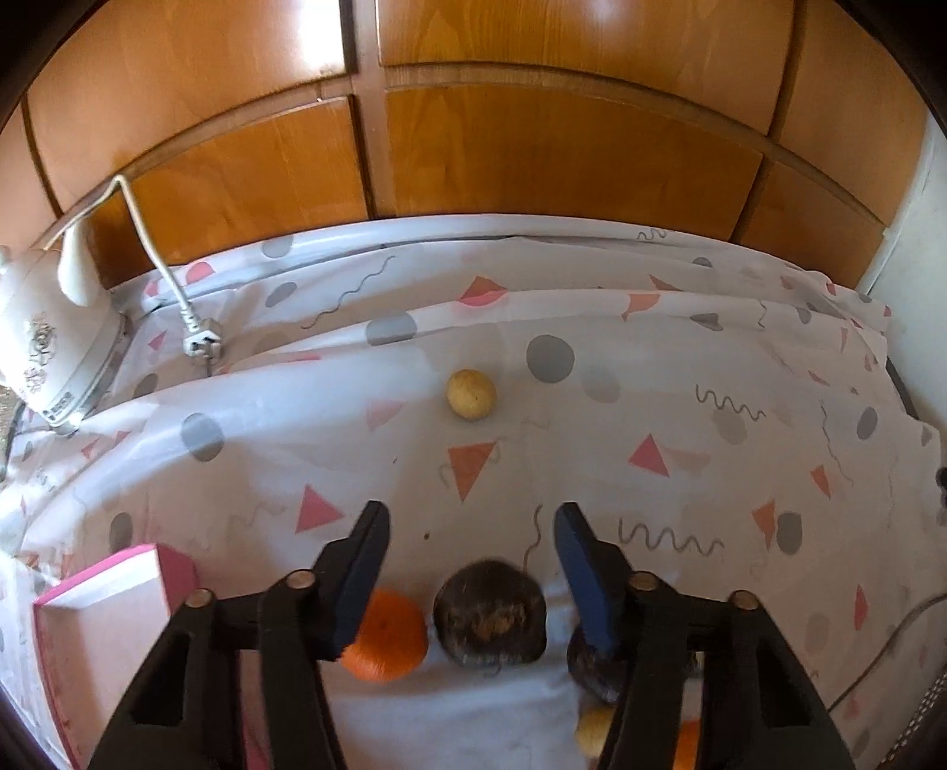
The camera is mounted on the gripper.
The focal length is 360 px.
Q1. what is distance between the dark round fruit seen at x=489, y=613 and the patterned tablecloth seen at x=681, y=368
A1. 0.204 meters.

Q2. what is distance between the pale yellow round fruit seen at x=471, y=394 and the orange seen at x=394, y=637
A2. 0.125 meters.

Q3. When you look at this picture and think about how far things are from the camera, which would you say is nearer, the patterned tablecloth seen at x=681, y=368 or the pale yellow round fruit seen at x=471, y=394?
A3. The pale yellow round fruit.

Q4. Set the gripper width for the pale yellow round fruit seen at x=471, y=394: how wide is it?
A4. 0.028 meters.

Q5. From the camera, how far is the dark round fruit seen at x=489, y=613?
A5. 0.125 meters.

